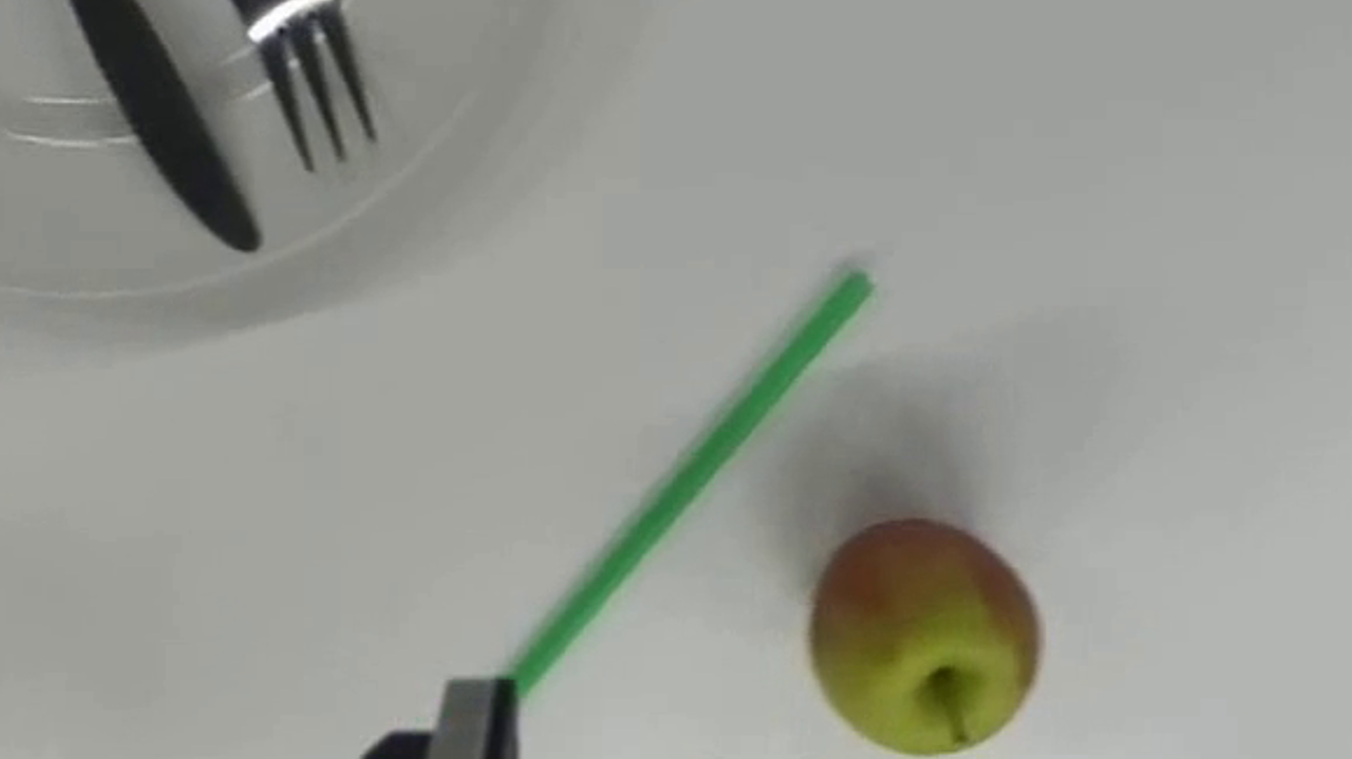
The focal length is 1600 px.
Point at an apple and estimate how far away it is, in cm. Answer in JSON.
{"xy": [925, 638], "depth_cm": 44.2}
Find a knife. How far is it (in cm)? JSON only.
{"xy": [136, 66], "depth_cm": 39.6}
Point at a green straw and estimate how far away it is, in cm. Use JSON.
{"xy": [853, 288], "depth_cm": 45.7}
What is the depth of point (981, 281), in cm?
46.0
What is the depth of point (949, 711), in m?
0.455
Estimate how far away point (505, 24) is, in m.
0.398
